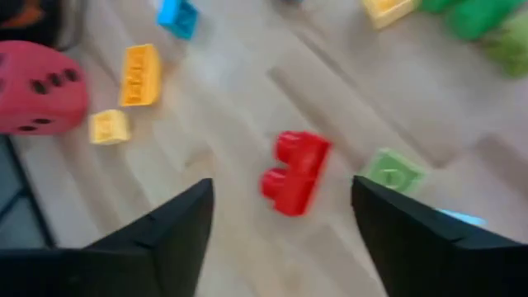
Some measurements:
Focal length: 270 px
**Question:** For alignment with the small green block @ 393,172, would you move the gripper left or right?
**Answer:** right

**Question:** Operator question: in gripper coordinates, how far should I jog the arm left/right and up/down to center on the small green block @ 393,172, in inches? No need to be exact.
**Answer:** 3in to the right, 1in down

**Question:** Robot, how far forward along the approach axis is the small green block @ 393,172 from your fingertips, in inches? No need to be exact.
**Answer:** 3in

